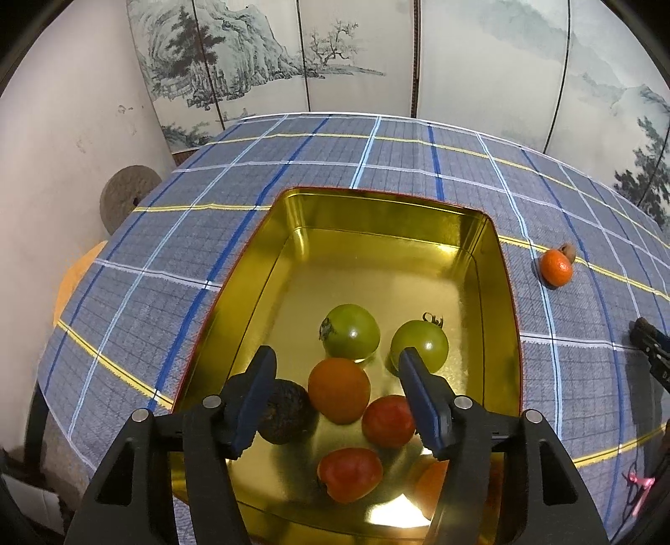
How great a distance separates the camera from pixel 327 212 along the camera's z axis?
218 millimetres

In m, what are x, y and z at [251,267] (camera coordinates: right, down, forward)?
(-0.059, -0.011, 0.175)

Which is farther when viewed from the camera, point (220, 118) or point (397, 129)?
point (220, 118)

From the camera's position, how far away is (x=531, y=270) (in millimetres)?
200

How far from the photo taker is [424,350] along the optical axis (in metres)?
0.135

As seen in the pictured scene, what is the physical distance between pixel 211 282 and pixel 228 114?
4.024 feet

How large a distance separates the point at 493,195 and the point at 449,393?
0.294 metres

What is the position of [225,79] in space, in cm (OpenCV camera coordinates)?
(-50.9, -95.0, 83.5)

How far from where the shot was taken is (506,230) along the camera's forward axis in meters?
0.232

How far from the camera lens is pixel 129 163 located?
3.320 feet

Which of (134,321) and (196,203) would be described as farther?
(196,203)

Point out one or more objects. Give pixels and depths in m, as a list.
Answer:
- mandarin [555,267]: 0.171 m
- round stone disc [126,197]: 1.009 m
- orange fruit [339,390]: 0.123 m
- dark wrinkled fruit [287,417]: 0.120 m
- gold tin [377,210]: 0.205 m

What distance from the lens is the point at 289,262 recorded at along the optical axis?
21.7 cm

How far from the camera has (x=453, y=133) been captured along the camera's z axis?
39.2cm

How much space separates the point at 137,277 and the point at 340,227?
23.0 cm

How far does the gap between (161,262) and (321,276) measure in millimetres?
183

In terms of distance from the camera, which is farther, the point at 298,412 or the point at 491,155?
the point at 491,155

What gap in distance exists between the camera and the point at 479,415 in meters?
0.065
